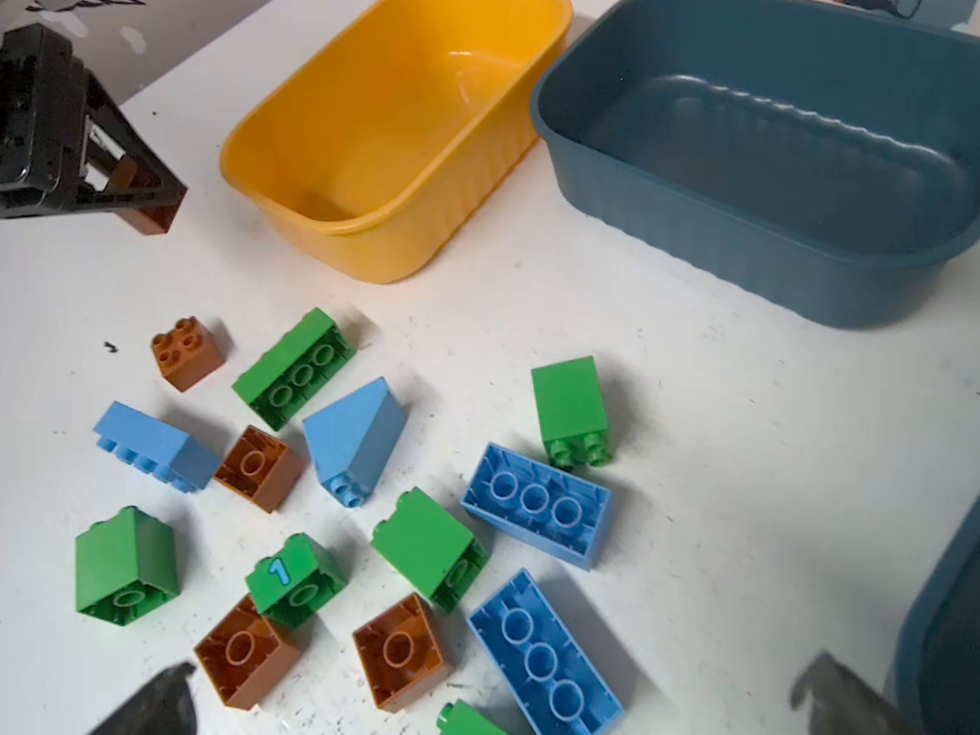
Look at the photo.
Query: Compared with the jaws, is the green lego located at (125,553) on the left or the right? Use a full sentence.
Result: The side of the gripper that the green lego located at (125,553) is on is the left.
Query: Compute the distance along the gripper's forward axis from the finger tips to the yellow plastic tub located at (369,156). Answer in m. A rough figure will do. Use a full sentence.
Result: The along-axis distance from the fingertips to the yellow plastic tub located at (369,156) works out to 0.42 m.
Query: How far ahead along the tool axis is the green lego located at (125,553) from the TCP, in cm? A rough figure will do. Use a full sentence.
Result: Counting only the direction the gripper points, the green lego located at (125,553) is ahead of the jaw tips by 17 cm.
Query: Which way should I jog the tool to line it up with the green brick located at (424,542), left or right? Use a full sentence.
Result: From the hand's current position, the green brick located at (424,542) is to the left.
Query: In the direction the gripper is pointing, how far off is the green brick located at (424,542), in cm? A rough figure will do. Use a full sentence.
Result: Ignoring sideways offset, the green brick located at (424,542) is ahead of the fingertips along the gripper's axis by 15 cm.
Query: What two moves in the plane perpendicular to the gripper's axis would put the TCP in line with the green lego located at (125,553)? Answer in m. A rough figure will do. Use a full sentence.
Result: The in-plane displacement from the gripper axis to the green lego located at (125,553) amounts to 0.18 m left and 0.13 m down.
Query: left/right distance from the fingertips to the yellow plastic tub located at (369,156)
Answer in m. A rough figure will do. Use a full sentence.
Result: The sideways correction needed to align the end effector with the yellow plastic tub located at (369,156) is 0.10 m left.
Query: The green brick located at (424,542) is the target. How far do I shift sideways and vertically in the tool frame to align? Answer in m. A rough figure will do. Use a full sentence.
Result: To line the gripper up with the green brick located at (424,542) in its own frame, it should move 0.03 m left and 0.11 m down.
